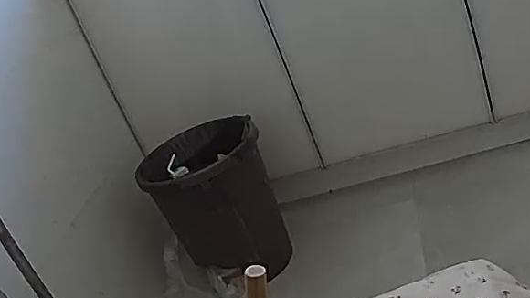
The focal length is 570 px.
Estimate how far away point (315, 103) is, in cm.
123.3
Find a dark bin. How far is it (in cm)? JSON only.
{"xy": [222, 208], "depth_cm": 107.0}
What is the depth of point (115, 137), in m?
1.256
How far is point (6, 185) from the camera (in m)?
0.895
